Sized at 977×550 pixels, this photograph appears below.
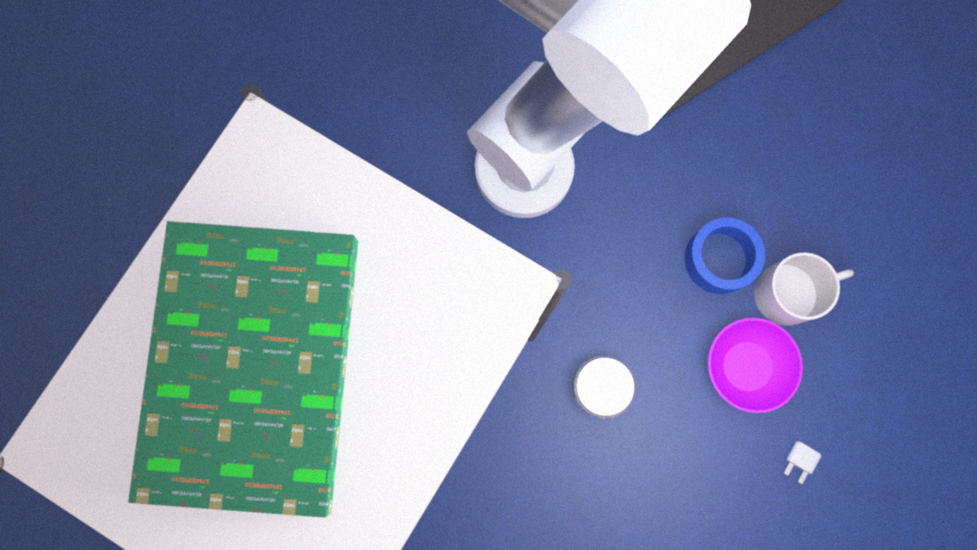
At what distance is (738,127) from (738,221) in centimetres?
16.3

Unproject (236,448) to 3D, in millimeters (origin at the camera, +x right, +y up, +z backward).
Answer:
(-198, -136, -679)

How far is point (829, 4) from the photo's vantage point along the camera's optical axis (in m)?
1.299

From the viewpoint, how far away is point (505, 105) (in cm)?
103.2

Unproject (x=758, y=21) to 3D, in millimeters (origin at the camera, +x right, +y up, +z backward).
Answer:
(405, 380, -1294)

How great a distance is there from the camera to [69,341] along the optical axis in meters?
1.221

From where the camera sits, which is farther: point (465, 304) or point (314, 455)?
point (465, 304)

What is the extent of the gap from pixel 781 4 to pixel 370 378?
93.6 centimetres

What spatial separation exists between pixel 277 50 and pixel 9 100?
0.402 metres

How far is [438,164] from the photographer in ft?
4.156

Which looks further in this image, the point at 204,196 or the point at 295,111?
the point at 295,111

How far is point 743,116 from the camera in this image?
1282 mm

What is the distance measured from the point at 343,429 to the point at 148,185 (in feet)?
2.350

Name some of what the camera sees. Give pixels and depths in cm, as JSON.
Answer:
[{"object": "can", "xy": [604, 386], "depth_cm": 118.0}]

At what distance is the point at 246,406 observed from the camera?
685 millimetres

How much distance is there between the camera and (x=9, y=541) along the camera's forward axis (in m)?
1.176

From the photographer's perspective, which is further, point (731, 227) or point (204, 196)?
point (731, 227)

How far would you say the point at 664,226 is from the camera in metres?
1.253
